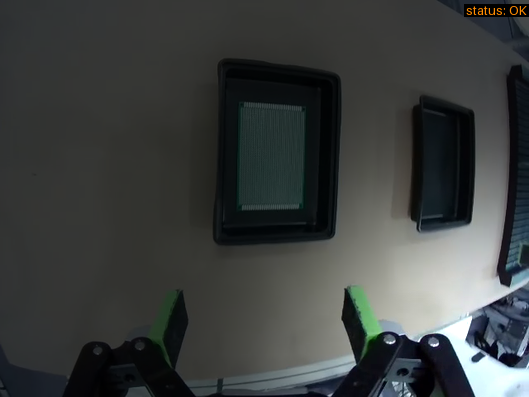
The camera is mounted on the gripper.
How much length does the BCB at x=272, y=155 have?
12.2 centimeters

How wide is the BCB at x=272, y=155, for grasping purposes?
7.9 centimeters

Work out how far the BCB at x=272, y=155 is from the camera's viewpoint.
33.4 centimeters

